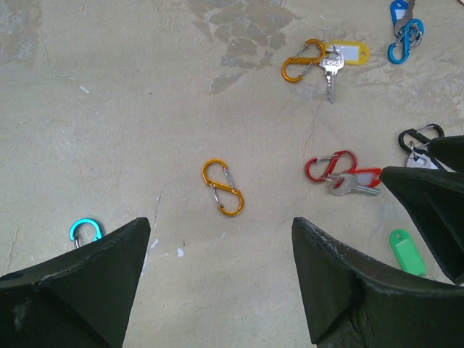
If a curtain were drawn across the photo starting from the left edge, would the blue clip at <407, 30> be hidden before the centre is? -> no
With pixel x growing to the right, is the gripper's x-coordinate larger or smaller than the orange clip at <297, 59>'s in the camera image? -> smaller
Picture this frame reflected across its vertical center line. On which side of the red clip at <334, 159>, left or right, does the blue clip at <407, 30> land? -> left
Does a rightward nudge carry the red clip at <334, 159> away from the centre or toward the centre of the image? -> away from the centre
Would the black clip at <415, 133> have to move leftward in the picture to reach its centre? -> yes
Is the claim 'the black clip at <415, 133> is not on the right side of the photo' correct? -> no
